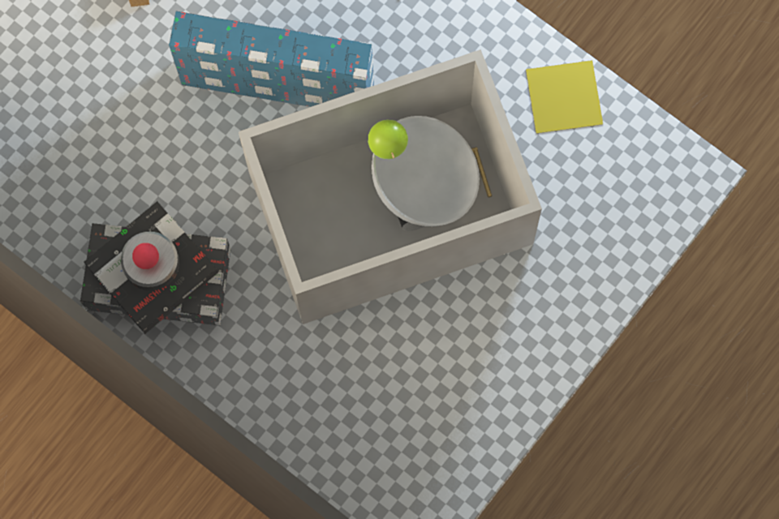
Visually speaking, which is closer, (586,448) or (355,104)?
(355,104)

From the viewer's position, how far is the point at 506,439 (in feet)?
10.931

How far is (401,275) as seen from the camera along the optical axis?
129.31 inches

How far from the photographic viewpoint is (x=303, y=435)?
333.6 centimetres

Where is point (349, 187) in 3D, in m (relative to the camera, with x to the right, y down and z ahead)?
(-0.063, -0.112, 3.421)

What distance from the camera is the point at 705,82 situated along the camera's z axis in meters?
4.114

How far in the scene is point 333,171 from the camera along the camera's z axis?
3.427 m

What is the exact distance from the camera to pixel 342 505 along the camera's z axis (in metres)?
3.311

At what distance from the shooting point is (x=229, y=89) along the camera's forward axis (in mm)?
3441

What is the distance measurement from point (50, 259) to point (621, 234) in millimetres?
890

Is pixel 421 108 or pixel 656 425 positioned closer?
pixel 421 108

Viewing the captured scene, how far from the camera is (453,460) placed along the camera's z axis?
332.5 centimetres

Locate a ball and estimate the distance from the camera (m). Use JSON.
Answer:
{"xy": [145, 255], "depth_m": 3.222}

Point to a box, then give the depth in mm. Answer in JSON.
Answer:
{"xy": [158, 300], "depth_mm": 3282}

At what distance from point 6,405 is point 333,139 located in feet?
3.202

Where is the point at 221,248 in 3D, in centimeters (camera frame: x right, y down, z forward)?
(-25.5, -1.7, 333.0)

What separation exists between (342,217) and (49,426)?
86.6cm

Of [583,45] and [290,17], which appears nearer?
[290,17]

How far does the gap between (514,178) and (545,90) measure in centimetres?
24.9
